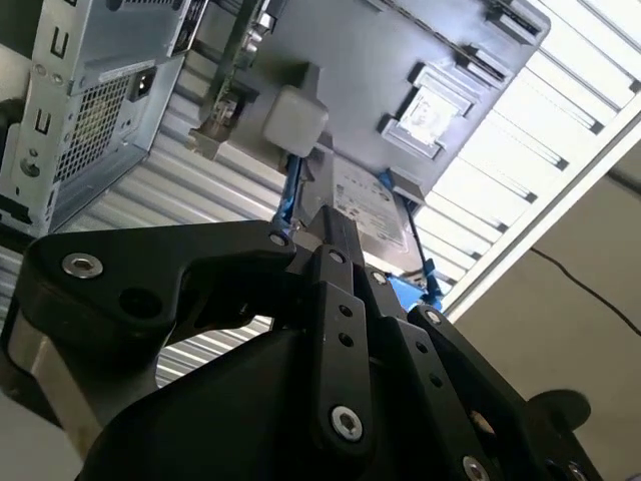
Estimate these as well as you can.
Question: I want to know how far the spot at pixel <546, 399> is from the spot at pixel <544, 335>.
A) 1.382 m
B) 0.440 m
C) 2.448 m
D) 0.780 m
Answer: B

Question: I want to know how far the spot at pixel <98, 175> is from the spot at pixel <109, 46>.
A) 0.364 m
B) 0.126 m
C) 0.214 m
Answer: B

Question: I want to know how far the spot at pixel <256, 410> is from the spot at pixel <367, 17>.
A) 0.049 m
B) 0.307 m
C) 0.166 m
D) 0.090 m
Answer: B

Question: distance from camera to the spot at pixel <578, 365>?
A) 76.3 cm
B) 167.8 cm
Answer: B

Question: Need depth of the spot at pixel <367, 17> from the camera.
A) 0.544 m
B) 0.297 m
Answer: B

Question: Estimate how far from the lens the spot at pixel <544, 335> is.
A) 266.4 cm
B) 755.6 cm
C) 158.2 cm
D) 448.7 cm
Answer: C

